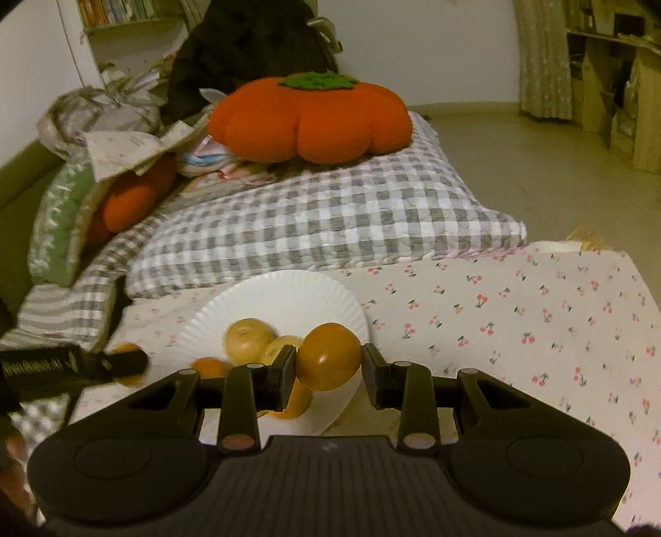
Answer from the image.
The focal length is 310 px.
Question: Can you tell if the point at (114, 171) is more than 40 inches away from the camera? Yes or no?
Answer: no

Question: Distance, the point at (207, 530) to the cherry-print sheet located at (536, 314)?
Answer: 12.6 inches

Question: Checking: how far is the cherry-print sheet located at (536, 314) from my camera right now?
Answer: 10.1 inches

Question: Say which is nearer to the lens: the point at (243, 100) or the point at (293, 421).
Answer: the point at (293, 421)

